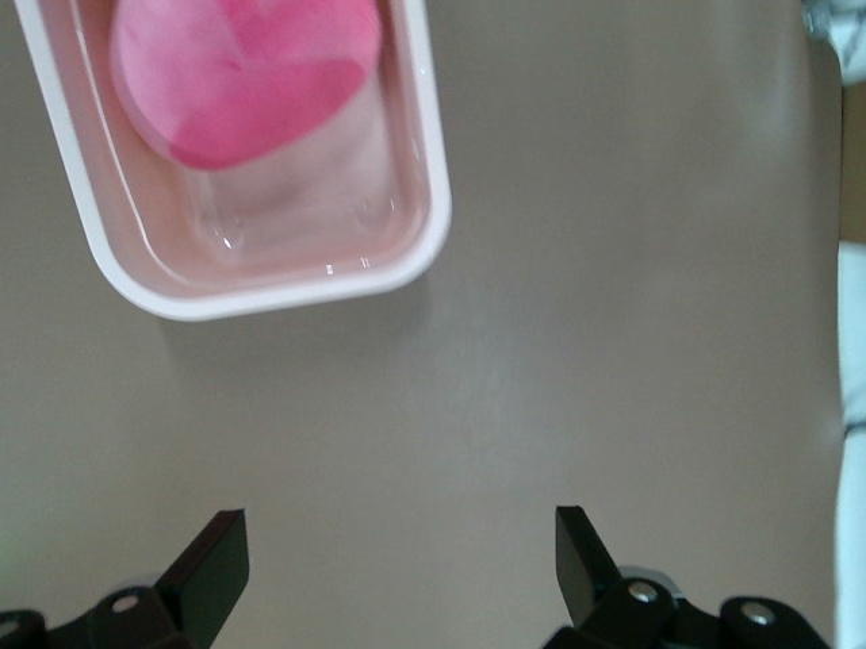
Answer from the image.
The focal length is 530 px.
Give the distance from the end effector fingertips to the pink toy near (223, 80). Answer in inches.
13.3 inches from the fingertips.
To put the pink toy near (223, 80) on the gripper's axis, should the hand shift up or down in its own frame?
It's up in the gripper's frame.
